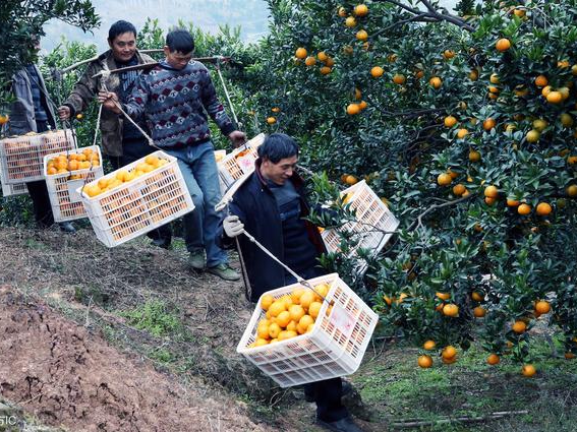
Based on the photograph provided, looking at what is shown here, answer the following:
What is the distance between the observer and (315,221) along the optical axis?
5.38m

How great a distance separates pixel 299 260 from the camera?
5.54 meters

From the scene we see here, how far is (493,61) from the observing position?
5028 millimetres

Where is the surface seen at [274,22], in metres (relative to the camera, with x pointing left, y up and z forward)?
(0.12, 1.65, 8.13)

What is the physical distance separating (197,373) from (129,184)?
145 centimetres

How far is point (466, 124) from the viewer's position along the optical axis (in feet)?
18.0

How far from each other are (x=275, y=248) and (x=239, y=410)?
3.20 feet

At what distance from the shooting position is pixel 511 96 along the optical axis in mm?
5008

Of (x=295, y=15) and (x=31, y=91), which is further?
(x=31, y=91)

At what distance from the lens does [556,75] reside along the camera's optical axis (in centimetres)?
479

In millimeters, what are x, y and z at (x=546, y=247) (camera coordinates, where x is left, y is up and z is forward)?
(-1429, -174, 5278)

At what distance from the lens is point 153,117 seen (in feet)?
23.4

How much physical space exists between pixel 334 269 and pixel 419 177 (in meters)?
0.84

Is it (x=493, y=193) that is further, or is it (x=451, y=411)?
(x=451, y=411)

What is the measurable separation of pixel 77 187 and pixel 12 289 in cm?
200

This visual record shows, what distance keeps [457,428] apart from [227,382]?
1.54 m

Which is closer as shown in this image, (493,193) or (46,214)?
(493,193)

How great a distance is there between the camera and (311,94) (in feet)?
23.3

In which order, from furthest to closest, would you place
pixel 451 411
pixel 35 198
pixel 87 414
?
pixel 35 198 > pixel 451 411 > pixel 87 414

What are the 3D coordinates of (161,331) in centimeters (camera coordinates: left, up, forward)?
(85, -77, 635)

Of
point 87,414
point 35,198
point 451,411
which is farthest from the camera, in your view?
point 35,198

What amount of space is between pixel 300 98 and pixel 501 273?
2.90 meters

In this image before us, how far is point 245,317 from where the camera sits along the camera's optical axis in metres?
7.21
